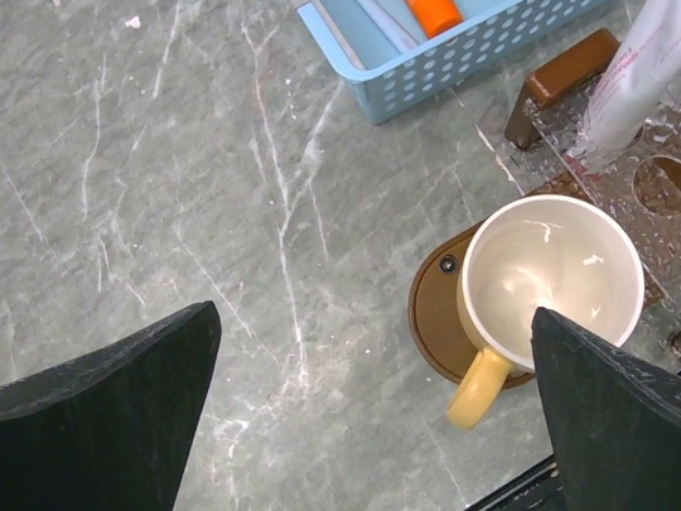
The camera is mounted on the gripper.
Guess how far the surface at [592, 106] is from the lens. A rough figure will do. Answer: Its depth is about 28 centimeters.
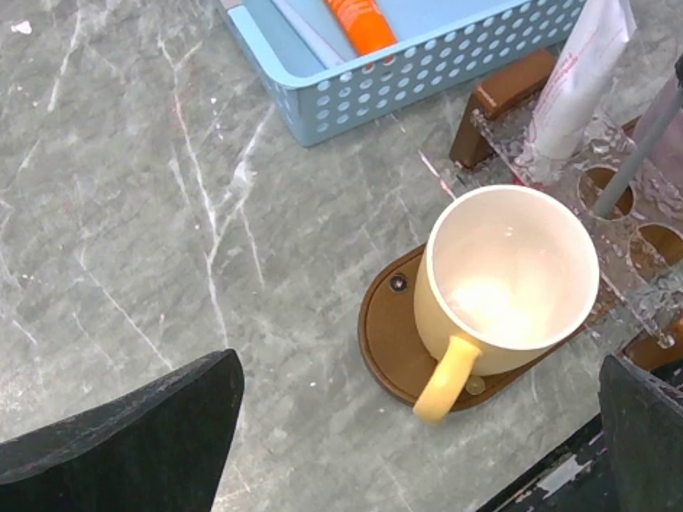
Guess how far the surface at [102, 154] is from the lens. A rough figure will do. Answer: Its depth is about 44 centimeters.
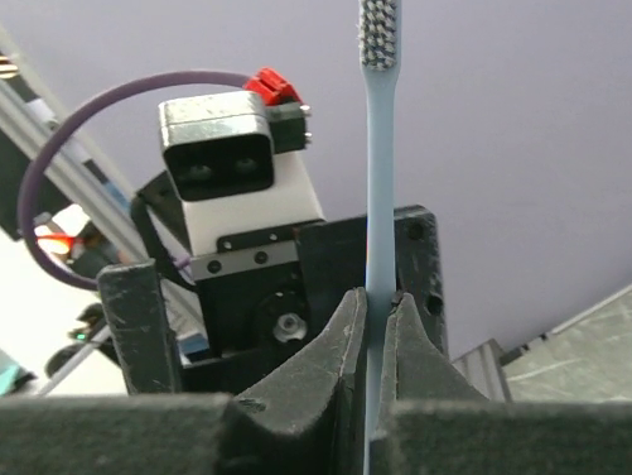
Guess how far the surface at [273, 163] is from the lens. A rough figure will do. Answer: Its depth is about 23 centimeters.
